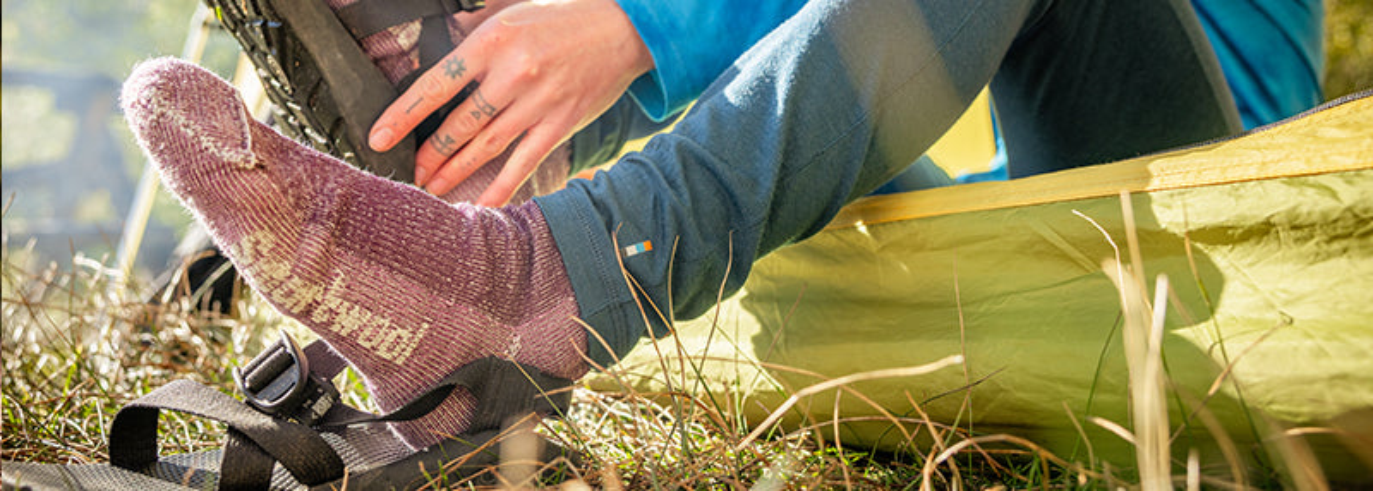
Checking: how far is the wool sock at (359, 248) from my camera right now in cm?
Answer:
43.9 cm
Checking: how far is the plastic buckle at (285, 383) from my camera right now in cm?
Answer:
46.5 cm
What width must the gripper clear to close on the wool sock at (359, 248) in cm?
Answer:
7.8 cm
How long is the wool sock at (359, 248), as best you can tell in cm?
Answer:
24.9 cm
